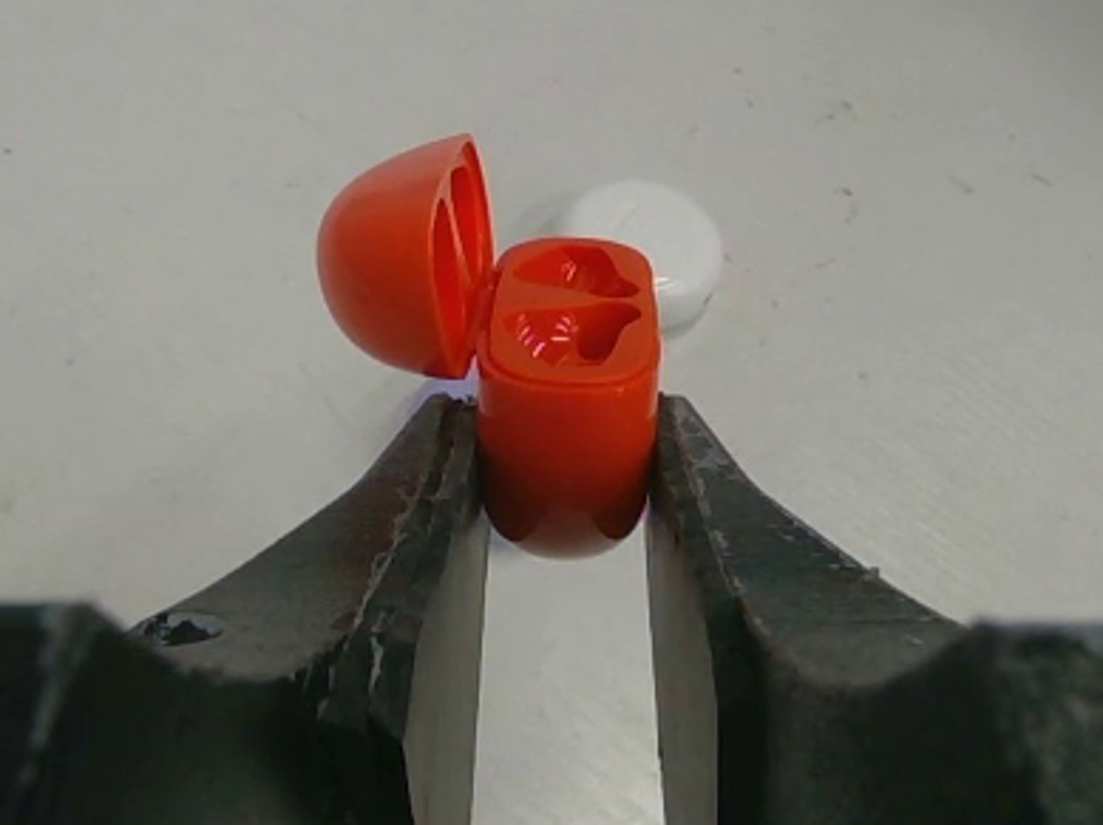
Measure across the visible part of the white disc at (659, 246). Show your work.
Actual span ≈ 4.5 cm
Edges: (597, 190), (710, 293)
Apparent span = √((710 − 597)² + (293 − 190)²) = 153 px
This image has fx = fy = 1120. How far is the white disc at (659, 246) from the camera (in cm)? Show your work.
Distance = focal length × actual span ÷ apparent span = 1120 × 4.5 ÷ 153 = 32.9 cm
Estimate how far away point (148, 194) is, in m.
0.323
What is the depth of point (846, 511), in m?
0.285
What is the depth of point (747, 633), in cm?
7.2
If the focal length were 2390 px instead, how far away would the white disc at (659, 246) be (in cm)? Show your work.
Distance = focal length × actual span ÷ apparent span = 2390 × 4.5 ÷ 153 = 70.3 cm
